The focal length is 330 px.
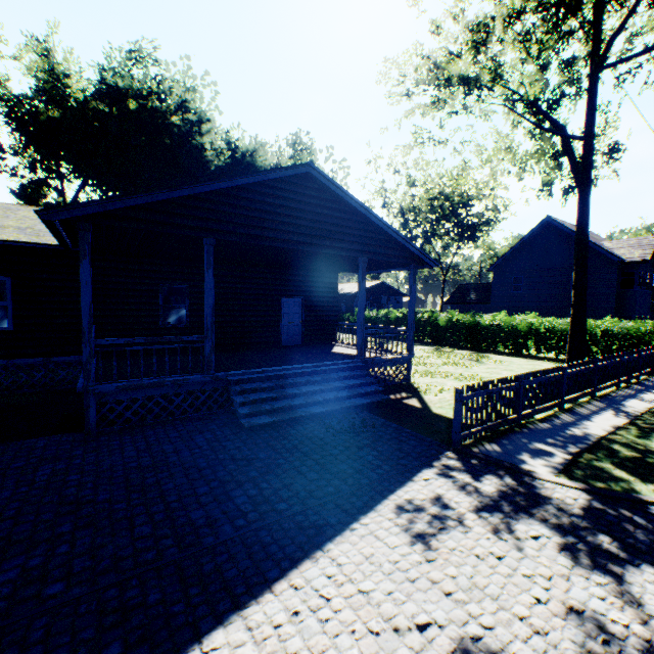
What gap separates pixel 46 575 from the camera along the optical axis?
3.43 meters

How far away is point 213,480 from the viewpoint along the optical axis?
5.33 m

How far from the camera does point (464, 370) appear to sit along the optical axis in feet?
49.6

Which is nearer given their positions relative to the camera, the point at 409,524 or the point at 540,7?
the point at 409,524

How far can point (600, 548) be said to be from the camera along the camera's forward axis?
393 centimetres

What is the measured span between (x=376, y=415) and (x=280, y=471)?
12.1ft

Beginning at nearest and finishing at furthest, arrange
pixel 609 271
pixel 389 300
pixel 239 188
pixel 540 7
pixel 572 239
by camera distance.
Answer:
pixel 239 188, pixel 540 7, pixel 609 271, pixel 572 239, pixel 389 300

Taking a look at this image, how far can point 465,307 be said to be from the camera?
37.0 m

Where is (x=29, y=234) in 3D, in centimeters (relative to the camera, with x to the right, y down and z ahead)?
(-875, -272, 960)

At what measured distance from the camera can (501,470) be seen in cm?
577

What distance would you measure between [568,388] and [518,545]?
7710 mm

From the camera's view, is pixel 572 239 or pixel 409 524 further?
pixel 572 239

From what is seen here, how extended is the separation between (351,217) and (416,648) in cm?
992

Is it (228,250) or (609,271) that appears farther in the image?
(609,271)

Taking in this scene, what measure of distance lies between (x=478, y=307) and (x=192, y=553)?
3697 centimetres

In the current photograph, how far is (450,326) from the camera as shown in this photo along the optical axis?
80.6 feet

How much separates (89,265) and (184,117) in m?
37.4

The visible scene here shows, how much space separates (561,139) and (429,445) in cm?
1830

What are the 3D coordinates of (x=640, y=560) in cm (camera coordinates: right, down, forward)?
(359, 267, 375)

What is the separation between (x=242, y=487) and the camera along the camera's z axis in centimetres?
514

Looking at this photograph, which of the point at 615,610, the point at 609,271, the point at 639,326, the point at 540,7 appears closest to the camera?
the point at 615,610

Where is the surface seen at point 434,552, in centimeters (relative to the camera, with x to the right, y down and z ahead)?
(125, 261, 378)

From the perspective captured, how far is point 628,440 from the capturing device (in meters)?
7.04
